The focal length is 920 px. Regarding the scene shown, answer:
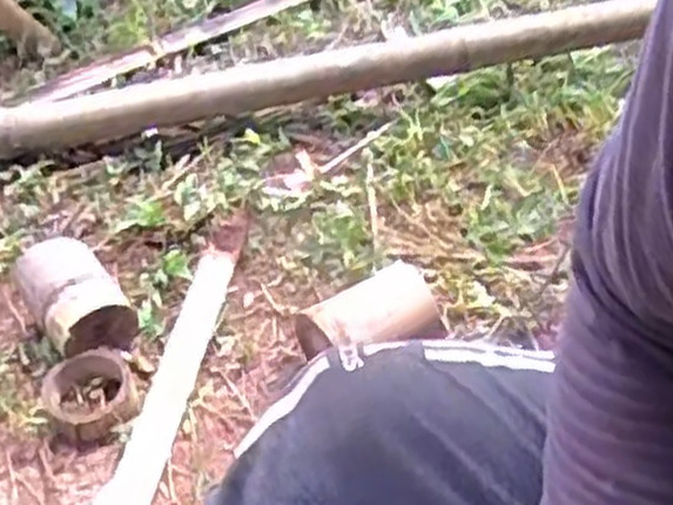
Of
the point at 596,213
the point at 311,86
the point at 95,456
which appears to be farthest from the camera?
the point at 311,86

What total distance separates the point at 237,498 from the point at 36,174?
70.5 centimetres

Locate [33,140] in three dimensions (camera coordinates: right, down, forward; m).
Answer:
(-0.382, -0.141, 1.168)

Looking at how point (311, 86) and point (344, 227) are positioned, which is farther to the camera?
point (311, 86)

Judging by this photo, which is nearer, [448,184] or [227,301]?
[227,301]

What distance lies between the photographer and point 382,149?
114.9 centimetres

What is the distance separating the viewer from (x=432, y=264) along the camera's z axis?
1003mm

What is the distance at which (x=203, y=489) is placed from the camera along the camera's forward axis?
0.83m

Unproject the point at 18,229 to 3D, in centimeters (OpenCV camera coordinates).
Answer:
(-38.1, -2.7, 110.9)

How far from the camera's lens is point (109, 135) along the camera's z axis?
3.909 feet

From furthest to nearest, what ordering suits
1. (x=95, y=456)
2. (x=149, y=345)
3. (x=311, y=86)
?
(x=311, y=86) → (x=149, y=345) → (x=95, y=456)

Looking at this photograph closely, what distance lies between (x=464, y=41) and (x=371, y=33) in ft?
0.73

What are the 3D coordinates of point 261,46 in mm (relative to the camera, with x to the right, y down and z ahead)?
(-110, -302, 1356)

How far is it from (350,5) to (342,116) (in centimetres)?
29.7

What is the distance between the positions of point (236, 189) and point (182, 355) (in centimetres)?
25.6

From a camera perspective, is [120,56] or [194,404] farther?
[120,56]

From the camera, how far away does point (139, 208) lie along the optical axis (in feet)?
3.65

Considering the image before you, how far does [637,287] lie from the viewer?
399 millimetres

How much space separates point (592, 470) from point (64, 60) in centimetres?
110.8

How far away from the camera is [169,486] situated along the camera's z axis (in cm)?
83.2

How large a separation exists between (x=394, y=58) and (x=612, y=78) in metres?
0.29

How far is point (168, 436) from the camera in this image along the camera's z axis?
34.51 inches

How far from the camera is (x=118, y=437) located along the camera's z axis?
0.87 m
